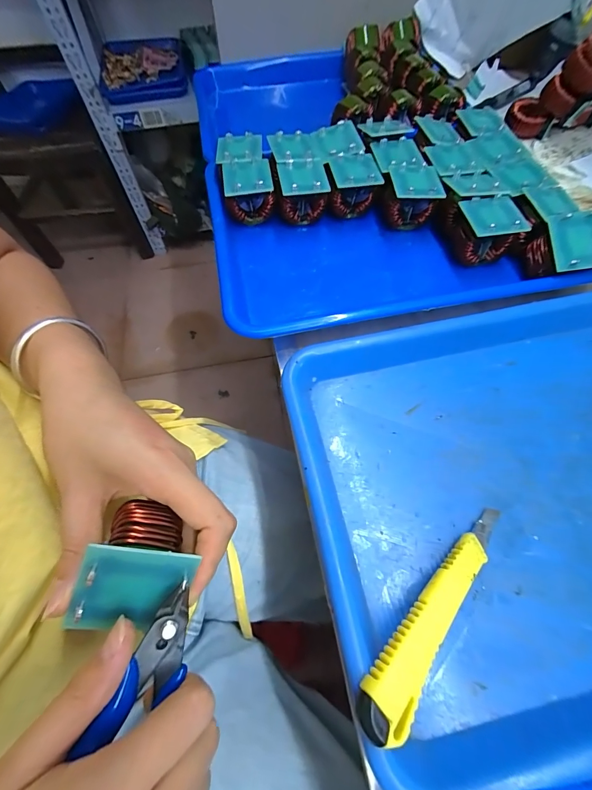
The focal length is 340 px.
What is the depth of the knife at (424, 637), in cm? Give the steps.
Edge pixels: (484, 509), (377, 747)
Physical size across the line of sight ≈ 13.8 cm
Size in the image = √((484 - 377)² + (747 - 509)²) = 261 px
Depth = focal length × physical size / size in the image = 340 × 13.8 / 261 = 18.0 cm
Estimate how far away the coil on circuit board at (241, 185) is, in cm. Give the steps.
Edge pixels: (237, 135), (255, 225)
Physical size across the line of sight ≈ 9.2 cm
Size in the image = √((255 - 237)² + (225 - 135)²) = 92 px
Depth = focal length × physical size / size in the image = 340 × 9.2 / 92 = 34.0 cm
